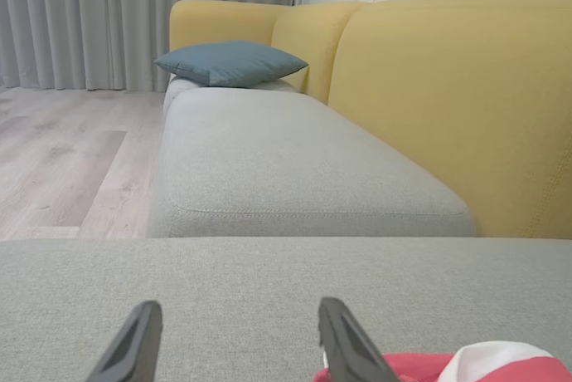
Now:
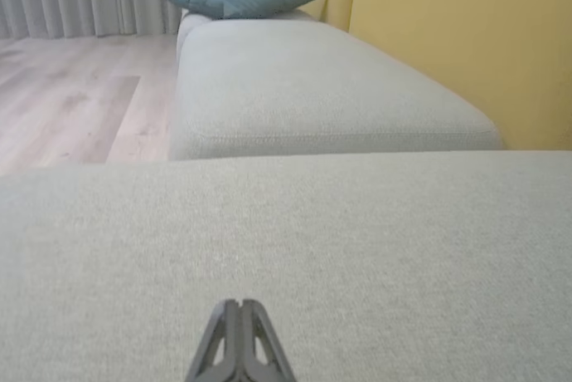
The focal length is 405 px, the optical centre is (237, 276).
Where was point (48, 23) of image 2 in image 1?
[40, 75]
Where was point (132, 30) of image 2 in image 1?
[121, 86]
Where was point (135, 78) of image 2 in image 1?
[122, 133]
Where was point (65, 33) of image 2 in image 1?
[56, 85]
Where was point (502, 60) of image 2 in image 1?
[473, 144]
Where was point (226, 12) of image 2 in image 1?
[212, 79]
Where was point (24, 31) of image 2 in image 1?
[15, 81]
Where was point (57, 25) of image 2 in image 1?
[48, 77]
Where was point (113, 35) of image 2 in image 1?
[103, 90]
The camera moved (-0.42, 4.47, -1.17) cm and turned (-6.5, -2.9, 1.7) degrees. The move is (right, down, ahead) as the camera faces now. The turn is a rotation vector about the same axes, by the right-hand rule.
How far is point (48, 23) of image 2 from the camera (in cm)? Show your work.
Match in image 1: (40, 75)
Lens distortion: too large to triangulate
Estimated depth: about 318.8 cm
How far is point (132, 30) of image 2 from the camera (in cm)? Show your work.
Match in image 1: (121, 86)
Lens distortion: small
Corrected for the turn = (121, 86) rotated by (6.5, 2.9, -1.7) degrees = (130, 33)
Parallax in y = 33 - 30 = 3 px, too small to triangulate
Estimated depth: about 328.6 cm
